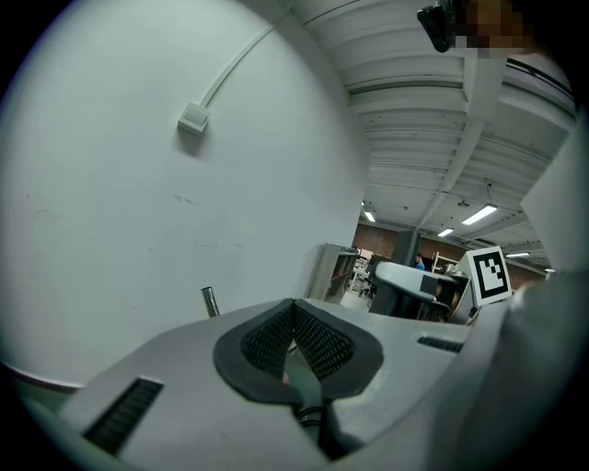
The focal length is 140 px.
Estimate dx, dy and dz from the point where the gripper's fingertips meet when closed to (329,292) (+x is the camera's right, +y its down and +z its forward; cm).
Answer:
(41.2, 63.3, 142.1)

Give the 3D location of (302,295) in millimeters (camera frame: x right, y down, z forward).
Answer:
(72, 547, 1159)

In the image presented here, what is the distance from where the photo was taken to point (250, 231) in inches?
25.23

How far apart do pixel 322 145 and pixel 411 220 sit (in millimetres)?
5620

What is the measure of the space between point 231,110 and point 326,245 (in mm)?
1061

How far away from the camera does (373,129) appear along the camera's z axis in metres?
1.451

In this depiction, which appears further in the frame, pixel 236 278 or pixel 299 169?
pixel 299 169

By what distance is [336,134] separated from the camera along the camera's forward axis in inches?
39.70

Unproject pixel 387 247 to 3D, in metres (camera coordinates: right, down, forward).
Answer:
(3.901, 0.592, 5.131)

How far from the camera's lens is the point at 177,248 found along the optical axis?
0.412 meters

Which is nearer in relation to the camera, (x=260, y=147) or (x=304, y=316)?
(x=304, y=316)

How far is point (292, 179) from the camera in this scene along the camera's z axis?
76.3cm

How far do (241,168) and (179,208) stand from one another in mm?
290

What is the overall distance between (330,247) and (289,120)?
0.928m

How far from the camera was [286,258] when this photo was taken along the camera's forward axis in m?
0.885

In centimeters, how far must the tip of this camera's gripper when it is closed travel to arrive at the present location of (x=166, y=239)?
52.2

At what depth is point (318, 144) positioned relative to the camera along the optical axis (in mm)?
866

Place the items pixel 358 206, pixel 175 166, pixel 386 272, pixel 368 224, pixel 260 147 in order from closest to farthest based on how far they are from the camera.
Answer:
pixel 386 272 < pixel 175 166 < pixel 260 147 < pixel 358 206 < pixel 368 224

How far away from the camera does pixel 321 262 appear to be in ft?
3.747

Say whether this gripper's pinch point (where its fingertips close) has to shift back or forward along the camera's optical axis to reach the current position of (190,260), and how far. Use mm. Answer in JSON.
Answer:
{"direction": "forward", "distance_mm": 345}

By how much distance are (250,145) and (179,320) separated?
81.7 centimetres

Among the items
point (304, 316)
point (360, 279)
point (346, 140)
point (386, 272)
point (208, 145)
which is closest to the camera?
point (304, 316)

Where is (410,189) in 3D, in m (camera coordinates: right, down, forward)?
(2.693, -1.013, 2.573)

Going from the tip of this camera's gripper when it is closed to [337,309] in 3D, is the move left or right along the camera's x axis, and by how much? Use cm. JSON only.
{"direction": "right", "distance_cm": 2.2}

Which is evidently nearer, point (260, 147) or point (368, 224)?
point (260, 147)

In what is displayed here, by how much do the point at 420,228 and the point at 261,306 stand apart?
6953 mm

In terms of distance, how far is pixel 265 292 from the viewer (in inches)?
31.65
